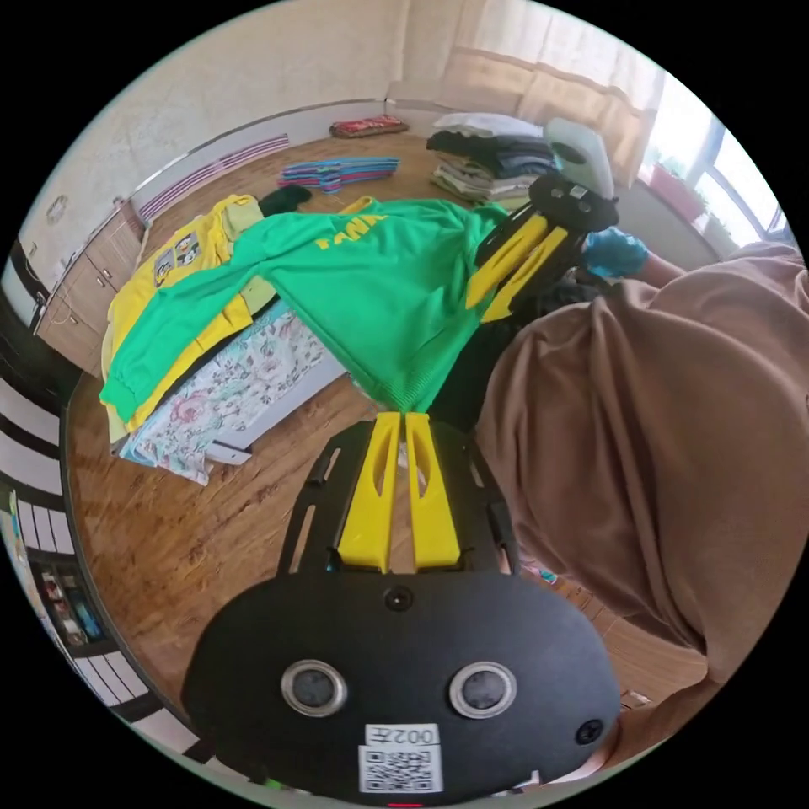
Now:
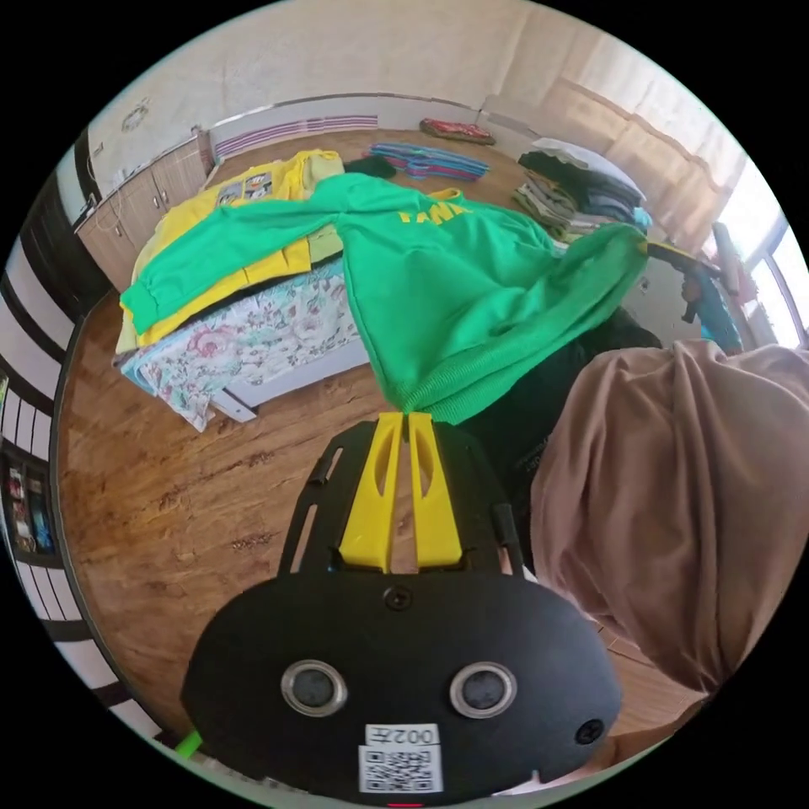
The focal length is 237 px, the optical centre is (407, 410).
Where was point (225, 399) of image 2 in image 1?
[218, 450]
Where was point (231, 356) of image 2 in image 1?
[210, 414]
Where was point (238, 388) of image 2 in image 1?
[226, 437]
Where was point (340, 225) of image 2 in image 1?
[265, 272]
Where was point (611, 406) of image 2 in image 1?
[529, 387]
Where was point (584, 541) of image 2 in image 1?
[528, 515]
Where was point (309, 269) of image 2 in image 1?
[251, 321]
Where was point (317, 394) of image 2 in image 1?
[299, 421]
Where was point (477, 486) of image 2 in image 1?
on the gripper
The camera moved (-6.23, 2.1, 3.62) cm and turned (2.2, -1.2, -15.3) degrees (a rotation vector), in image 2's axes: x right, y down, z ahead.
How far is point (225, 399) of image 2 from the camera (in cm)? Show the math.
In image 1: (218, 450)
Lens distortion: too large to triangulate
Depth: about 57.8 cm
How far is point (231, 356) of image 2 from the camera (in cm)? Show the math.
In image 1: (210, 414)
Lens distortion: too large to triangulate
Depth: about 41.8 cm
